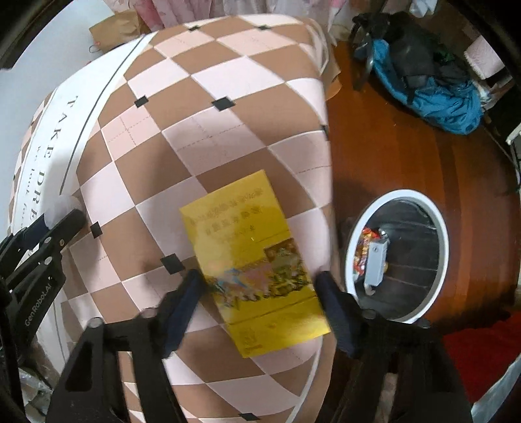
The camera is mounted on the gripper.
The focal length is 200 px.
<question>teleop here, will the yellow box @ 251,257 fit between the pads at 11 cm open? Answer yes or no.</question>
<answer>Yes</answer>
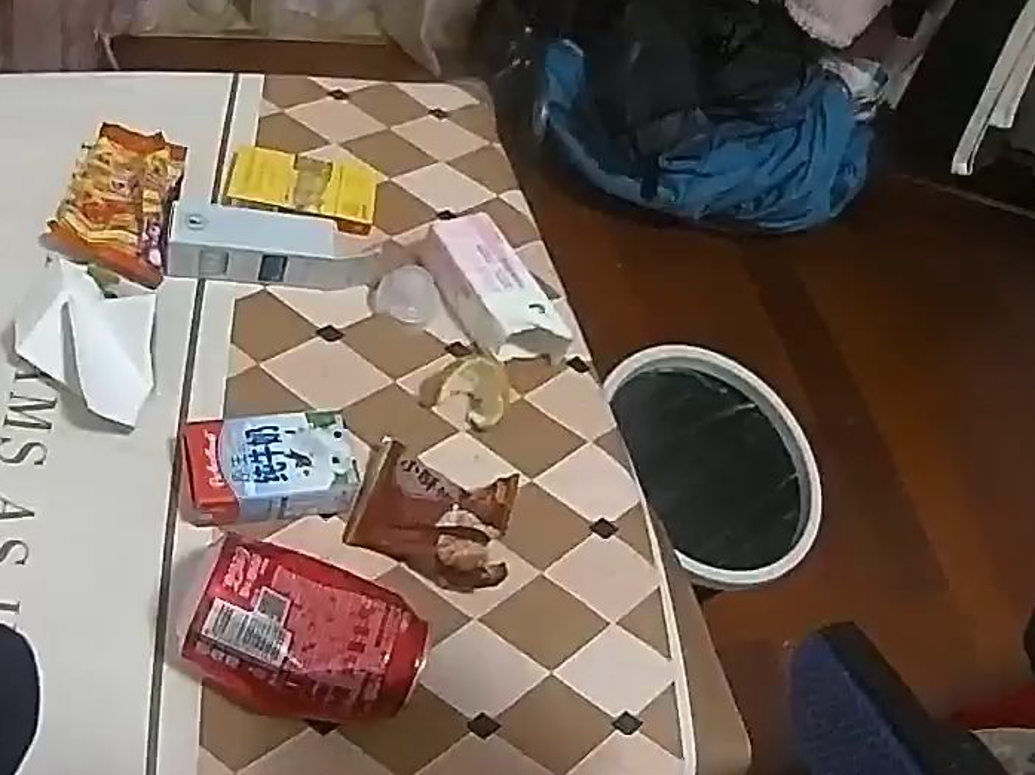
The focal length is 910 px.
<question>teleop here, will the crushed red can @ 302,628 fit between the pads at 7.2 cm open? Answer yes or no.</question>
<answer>No</answer>
